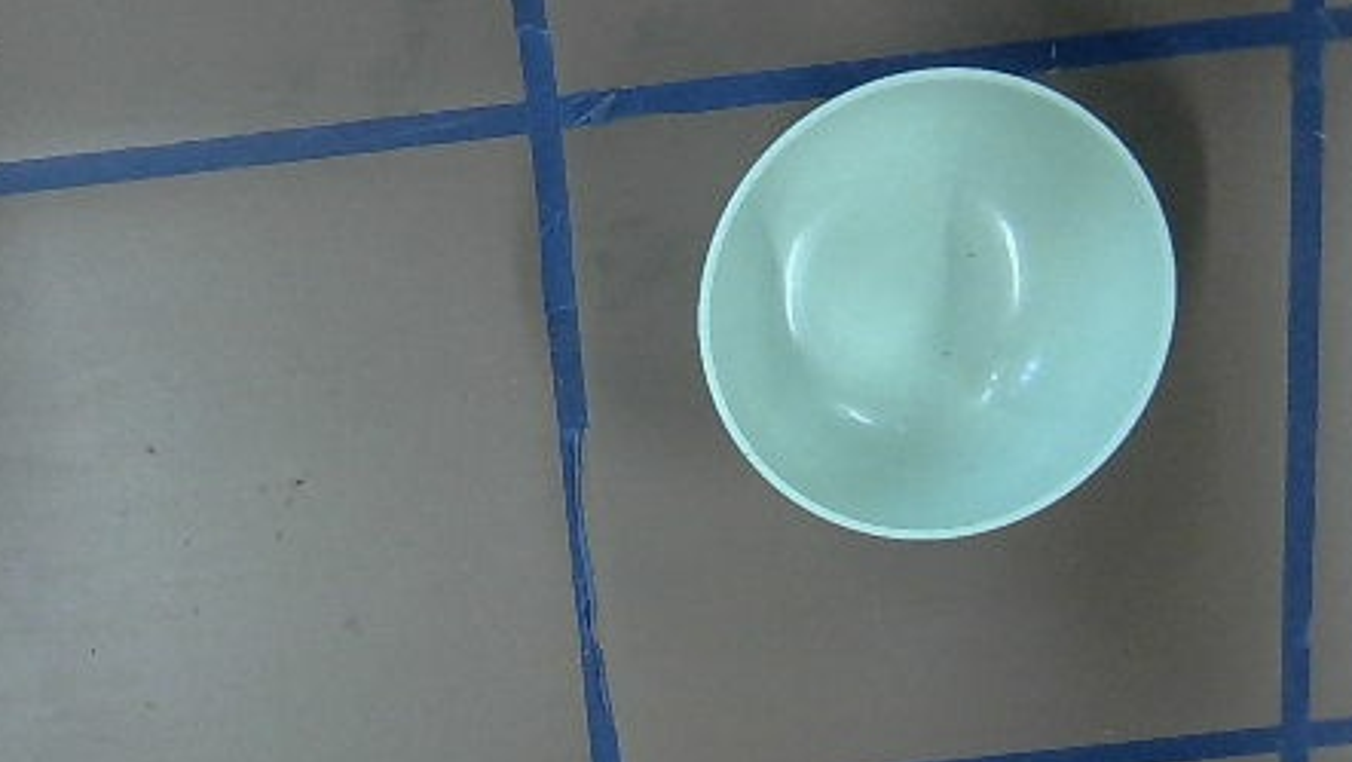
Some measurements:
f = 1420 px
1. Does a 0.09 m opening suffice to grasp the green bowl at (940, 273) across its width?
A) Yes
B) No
B
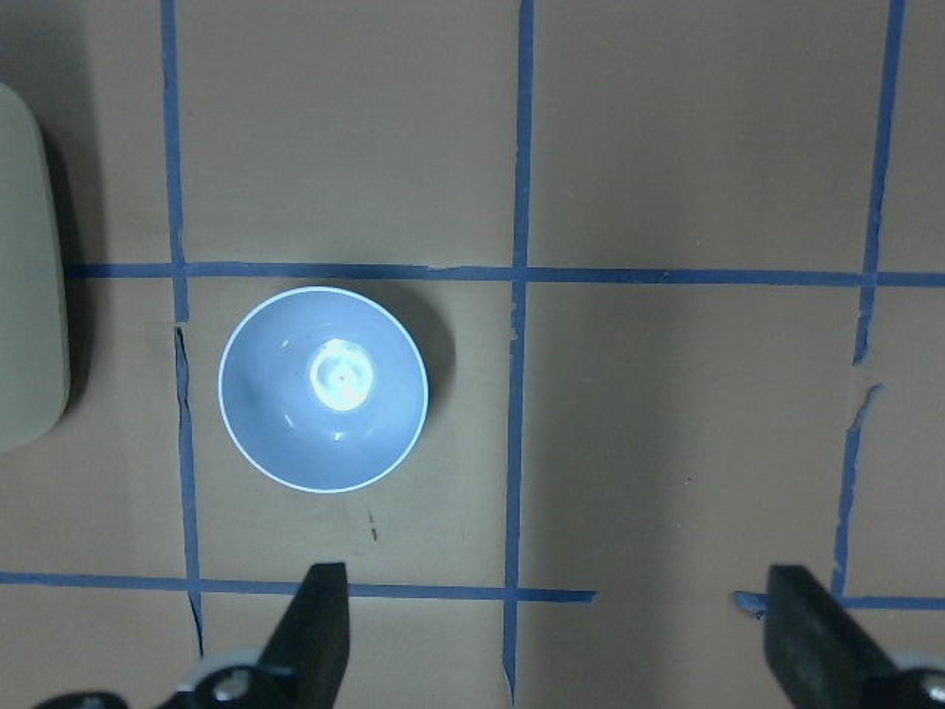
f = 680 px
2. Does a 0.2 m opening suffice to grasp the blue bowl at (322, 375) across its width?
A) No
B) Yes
B
